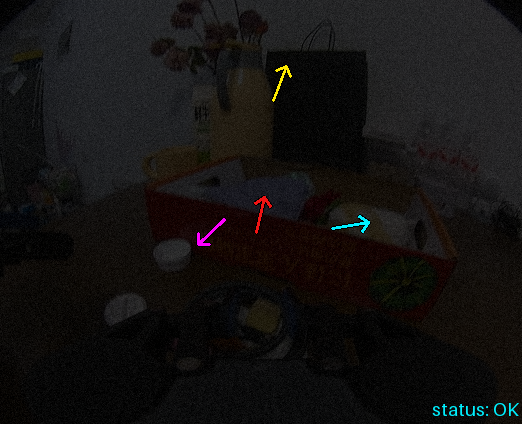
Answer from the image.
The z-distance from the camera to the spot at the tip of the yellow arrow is 18.9 inches.
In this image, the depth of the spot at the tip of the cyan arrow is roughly 9.3 inches.
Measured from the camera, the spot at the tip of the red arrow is 10.8 inches away.
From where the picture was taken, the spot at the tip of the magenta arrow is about 10.1 inches away.
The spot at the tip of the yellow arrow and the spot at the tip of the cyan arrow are 18.3 inches apart.
